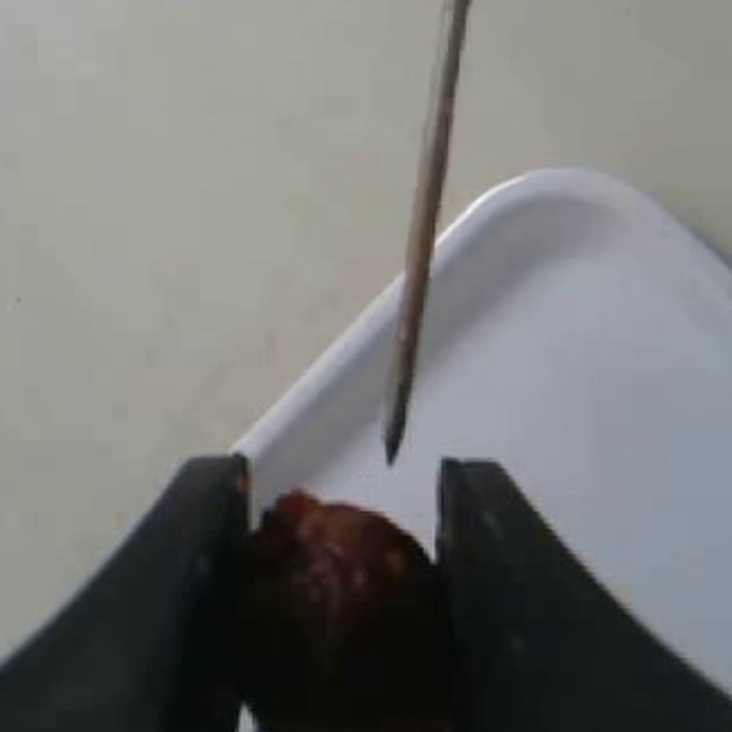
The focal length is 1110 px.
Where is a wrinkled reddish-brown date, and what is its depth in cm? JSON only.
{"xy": [341, 593], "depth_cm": 10.5}
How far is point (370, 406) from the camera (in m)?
0.271
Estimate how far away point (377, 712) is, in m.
0.103
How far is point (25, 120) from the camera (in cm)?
31.5
